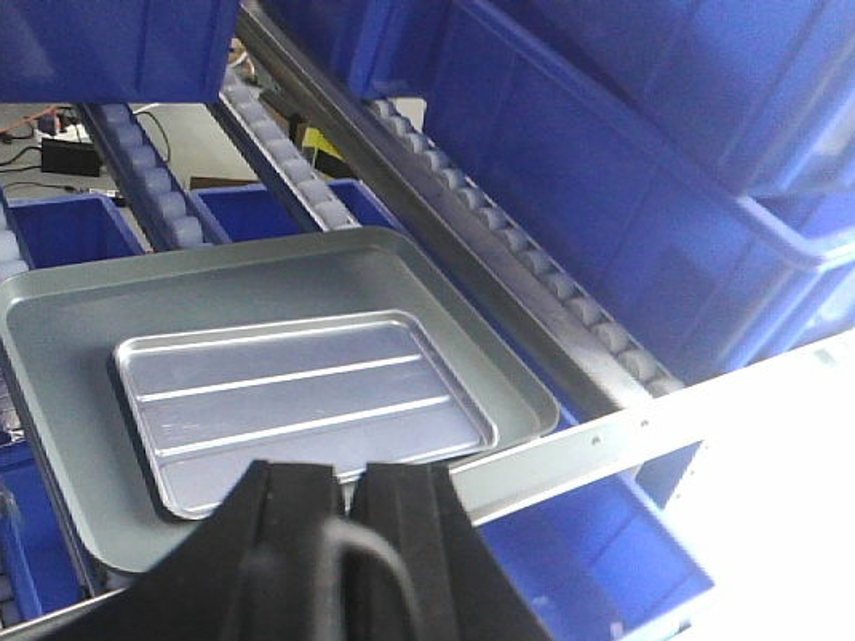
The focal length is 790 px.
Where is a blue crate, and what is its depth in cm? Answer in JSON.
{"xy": [718, 286], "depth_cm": 64.9}
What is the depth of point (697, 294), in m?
0.666
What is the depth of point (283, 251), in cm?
64.1
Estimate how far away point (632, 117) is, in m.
0.665
